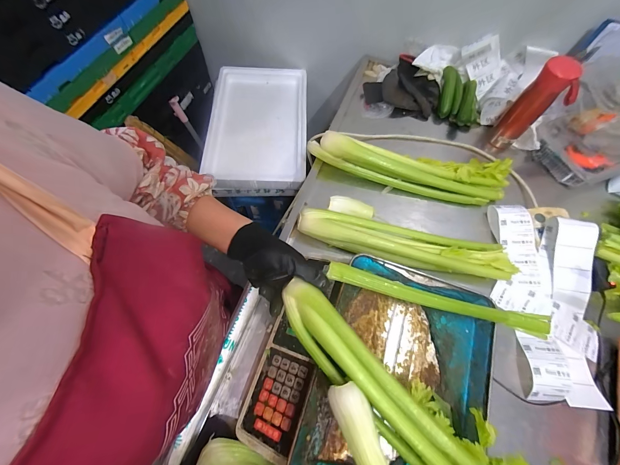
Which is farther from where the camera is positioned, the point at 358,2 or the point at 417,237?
the point at 358,2

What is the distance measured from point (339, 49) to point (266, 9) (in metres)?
0.331

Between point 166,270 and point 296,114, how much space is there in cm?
71.9

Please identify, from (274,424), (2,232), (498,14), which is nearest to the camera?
(2,232)

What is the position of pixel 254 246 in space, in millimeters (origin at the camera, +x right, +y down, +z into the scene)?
(-75, 19, 368)

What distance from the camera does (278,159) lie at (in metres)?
0.797

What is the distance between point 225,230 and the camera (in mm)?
378

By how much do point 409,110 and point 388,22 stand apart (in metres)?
0.504

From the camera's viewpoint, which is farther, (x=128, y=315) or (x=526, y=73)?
(x=526, y=73)

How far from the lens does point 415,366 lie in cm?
40.0

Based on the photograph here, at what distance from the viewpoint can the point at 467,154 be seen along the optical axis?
2.247ft

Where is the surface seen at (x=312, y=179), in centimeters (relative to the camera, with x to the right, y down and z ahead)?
(0.7, -12.8, 65.7)

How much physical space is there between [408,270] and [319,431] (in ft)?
0.875

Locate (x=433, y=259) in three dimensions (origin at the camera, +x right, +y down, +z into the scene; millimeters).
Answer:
(241, 53, 531)

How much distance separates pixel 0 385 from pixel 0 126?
15.5 cm

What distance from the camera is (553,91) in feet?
1.773

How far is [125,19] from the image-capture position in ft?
2.253

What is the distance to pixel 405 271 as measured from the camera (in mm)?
445

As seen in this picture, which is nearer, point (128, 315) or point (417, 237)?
point (128, 315)

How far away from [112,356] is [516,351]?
64.4cm

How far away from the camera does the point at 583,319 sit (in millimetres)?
519

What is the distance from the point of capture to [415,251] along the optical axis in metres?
0.534

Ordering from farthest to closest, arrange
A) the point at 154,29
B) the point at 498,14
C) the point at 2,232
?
the point at 498,14, the point at 154,29, the point at 2,232
